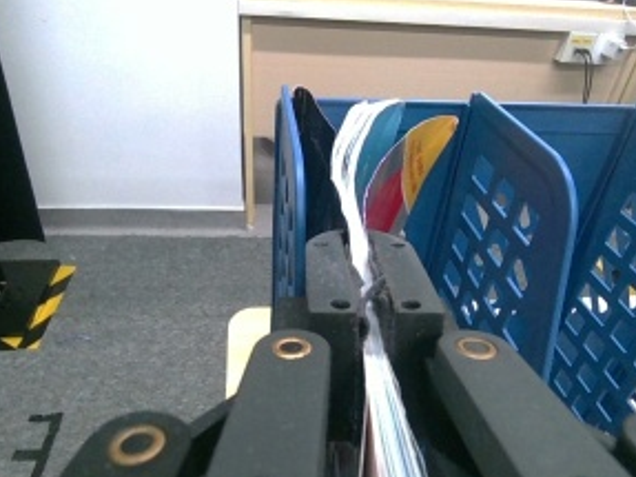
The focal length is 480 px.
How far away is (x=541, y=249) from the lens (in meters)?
0.160

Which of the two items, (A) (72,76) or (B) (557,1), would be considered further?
(B) (557,1)

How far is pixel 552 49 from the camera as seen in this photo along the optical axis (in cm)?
146.5

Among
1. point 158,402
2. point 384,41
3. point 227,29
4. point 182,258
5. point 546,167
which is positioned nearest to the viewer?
point 546,167

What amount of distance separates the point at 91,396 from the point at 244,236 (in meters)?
0.710

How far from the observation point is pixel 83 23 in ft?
4.057

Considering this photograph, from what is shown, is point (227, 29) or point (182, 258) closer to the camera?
point (227, 29)

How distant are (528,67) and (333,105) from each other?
151.4cm

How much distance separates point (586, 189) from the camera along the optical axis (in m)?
0.245

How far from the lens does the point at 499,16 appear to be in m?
1.389

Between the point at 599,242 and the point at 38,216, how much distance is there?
1692mm

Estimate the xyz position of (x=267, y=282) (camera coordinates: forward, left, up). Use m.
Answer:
(1.455, 0.156, -0.135)

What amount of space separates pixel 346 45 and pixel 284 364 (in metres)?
1.440

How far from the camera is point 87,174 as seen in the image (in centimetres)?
149.7

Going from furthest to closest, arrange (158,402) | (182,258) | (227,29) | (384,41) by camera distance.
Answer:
1. (182,258)
2. (384,41)
3. (227,29)
4. (158,402)

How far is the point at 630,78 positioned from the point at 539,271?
5.720 ft

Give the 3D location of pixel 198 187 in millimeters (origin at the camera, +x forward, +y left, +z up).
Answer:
(1567, 393, 166)

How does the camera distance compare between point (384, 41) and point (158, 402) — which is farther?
point (384, 41)

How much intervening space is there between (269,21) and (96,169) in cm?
69.9

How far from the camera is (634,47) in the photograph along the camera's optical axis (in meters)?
1.481

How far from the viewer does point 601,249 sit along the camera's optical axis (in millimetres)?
244

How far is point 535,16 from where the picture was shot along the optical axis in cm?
140.3

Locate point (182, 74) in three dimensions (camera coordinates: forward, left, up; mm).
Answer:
(1340, 380, 459)
